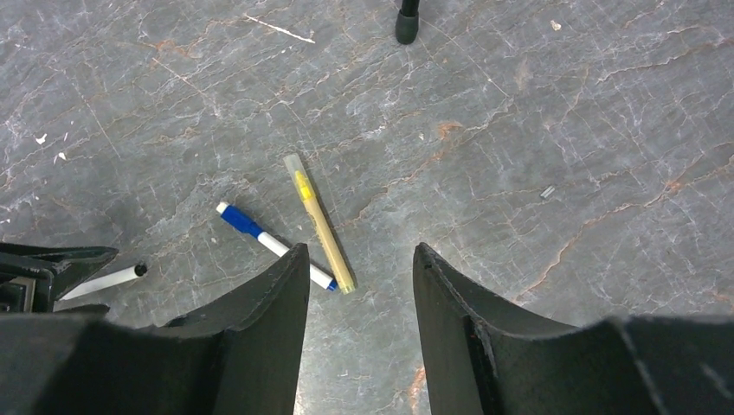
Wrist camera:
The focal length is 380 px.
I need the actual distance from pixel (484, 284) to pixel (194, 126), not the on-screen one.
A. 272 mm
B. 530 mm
A
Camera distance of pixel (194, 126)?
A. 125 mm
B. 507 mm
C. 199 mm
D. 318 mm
D
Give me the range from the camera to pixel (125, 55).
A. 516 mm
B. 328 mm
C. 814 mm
B
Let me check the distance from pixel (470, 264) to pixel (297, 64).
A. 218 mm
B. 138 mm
A
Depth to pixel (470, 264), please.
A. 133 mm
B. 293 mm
B
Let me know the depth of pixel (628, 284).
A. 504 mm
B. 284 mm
B
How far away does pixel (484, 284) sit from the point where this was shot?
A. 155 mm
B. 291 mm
B
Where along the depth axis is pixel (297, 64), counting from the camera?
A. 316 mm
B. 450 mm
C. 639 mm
A
